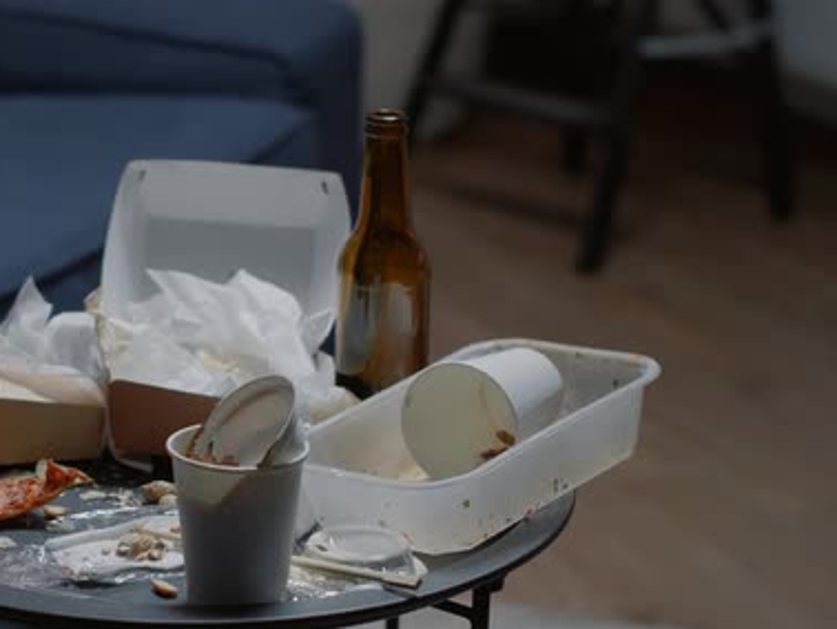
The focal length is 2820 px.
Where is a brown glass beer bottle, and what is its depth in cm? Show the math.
Pixel: (384, 271)
Endpoints: (377, 390), (388, 111)
Size in pixels = √((388 − 377)² + (390 − 111)²) = 279 px
Physical size ≈ 20.0 cm
Distance = focal length × physical size / size in pixels = 2820 × 20.0 / 279 = 202.2 cm
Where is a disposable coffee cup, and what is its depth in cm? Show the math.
Pixel: (235, 526)
Endpoints: (198, 426), (249, 603)
Size in pixels = √((249 − 198)² + (603 − 426)²) = 184 px
Physical size ≈ 11.4 cm
Distance = focal length × physical size / size in pixels = 2820 × 11.4 / 184 = 174.7 cm
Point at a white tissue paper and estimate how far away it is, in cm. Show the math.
Pixel: (222, 339)
Endpoints: (98, 320), (333, 362)
Size in pixels = √((333 − 98)² + (362 − 320)²) = 239 px
Physical size ≈ 16.8 cm
Distance = focal length × physical size / size in pixels = 2820 × 16.8 / 239 = 198.2 cm
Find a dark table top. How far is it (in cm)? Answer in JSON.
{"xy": [118, 601], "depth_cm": 176.5}
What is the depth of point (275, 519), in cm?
173.8
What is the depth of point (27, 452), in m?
1.972
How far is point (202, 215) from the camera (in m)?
2.126
